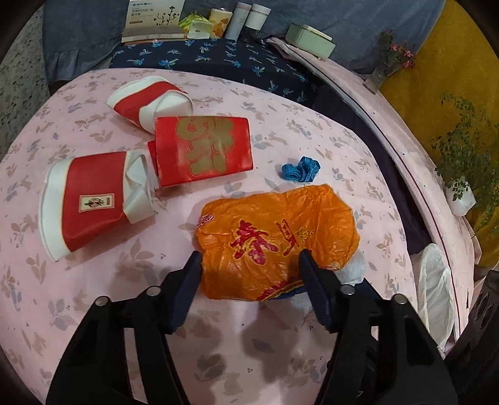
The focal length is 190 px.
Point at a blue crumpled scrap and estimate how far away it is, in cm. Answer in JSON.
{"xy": [301, 168], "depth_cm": 21.1}
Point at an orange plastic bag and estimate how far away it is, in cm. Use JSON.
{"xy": [278, 240], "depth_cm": 12.6}
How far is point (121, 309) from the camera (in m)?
0.062
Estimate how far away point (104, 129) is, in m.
0.167
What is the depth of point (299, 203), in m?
0.166
